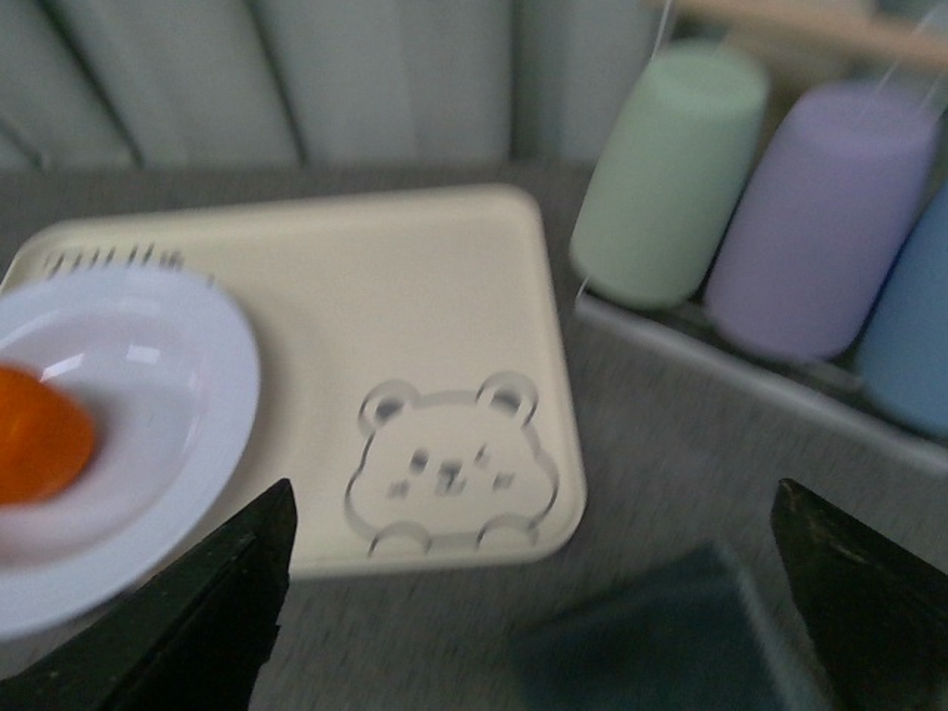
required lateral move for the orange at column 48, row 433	left
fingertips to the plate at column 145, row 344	36.7 cm
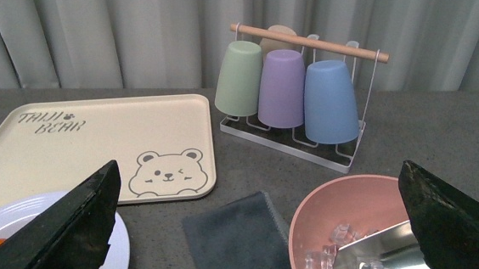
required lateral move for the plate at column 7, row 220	left
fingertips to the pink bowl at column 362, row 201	32.8 cm
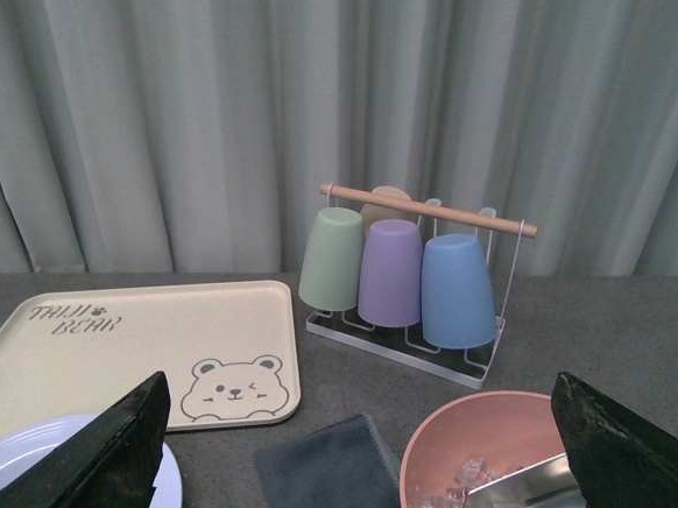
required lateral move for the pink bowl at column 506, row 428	right
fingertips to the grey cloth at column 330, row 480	34.1 cm
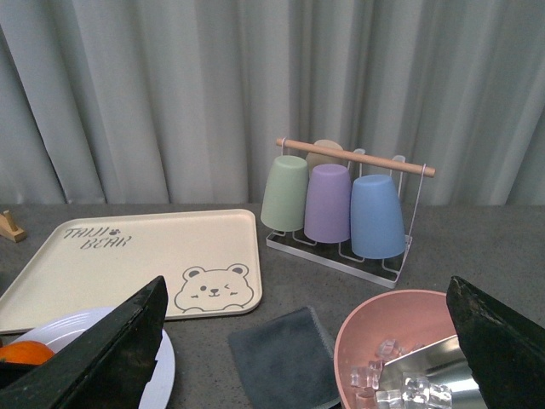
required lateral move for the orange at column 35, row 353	left
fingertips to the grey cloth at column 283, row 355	34.0 cm
